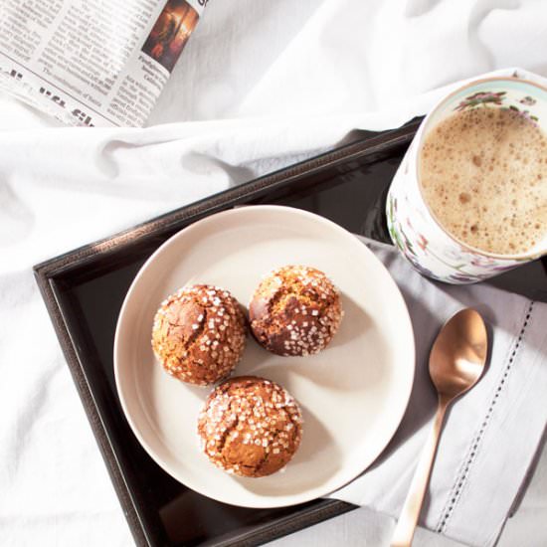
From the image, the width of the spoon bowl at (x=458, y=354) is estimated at 0.034m.
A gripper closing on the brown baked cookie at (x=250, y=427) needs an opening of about 0.063m.
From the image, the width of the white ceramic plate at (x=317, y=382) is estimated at 0.191m.
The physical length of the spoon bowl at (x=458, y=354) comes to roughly 0.058m.
